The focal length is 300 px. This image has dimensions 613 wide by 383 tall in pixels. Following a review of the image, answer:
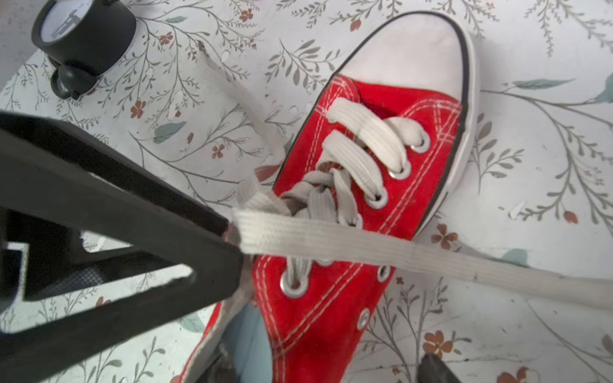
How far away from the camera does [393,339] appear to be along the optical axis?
143 mm

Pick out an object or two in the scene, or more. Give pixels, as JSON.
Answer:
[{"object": "insole", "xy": [248, 342]}]

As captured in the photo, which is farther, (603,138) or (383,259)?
(603,138)

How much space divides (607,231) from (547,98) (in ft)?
0.24

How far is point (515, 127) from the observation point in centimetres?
15.7

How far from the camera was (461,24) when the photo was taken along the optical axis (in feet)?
0.63

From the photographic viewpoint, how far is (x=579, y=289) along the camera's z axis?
4.81 inches

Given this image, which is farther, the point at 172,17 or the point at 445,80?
the point at 172,17

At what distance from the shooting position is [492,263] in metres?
0.14

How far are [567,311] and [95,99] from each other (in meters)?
0.40

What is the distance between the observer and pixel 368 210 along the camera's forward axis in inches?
4.90

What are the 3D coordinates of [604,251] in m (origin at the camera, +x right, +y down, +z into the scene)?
(0.135, 0.026, 0.123)

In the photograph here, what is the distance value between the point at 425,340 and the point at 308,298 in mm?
72

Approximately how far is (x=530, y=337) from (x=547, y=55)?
0.15m

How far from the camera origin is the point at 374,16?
0.725 feet

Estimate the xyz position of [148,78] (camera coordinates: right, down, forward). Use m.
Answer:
(-0.147, -0.098, 0.295)

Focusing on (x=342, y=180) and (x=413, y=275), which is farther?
(x=413, y=275)

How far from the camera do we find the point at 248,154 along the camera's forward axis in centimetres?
21.8
